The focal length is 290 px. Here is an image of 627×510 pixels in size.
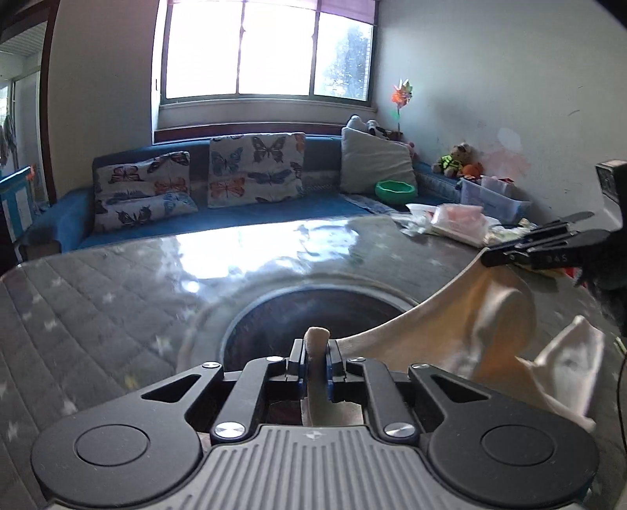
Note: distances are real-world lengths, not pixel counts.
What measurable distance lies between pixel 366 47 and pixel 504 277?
10.580ft

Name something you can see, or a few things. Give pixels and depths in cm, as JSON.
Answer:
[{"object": "blue sofa", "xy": [220, 212], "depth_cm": 152.6}, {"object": "green bowl", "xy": [396, 191], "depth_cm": 170.3}, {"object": "cream garment", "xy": [463, 334], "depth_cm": 25.2}, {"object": "quilted grey table", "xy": [98, 298], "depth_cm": 33.1}]

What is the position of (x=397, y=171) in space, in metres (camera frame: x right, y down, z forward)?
(0.597, -0.761, 1.978)

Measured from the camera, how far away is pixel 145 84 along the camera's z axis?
131.4cm

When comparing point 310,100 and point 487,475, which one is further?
point 310,100

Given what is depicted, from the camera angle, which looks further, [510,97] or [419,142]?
[419,142]

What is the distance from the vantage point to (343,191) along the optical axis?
1.954 m

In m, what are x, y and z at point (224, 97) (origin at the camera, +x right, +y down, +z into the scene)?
(-0.805, -1.572, 2.134)

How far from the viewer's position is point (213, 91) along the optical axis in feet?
6.908

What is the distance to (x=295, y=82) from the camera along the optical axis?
234.6cm

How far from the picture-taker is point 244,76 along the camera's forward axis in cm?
214.2

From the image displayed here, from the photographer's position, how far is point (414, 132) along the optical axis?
2258 mm

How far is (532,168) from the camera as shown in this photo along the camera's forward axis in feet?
4.451

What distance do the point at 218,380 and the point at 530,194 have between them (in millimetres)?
2000

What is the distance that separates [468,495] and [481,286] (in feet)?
0.900

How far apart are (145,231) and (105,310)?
1.123 meters

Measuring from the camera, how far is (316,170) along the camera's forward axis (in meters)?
1.931

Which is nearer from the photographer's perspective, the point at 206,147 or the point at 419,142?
the point at 206,147
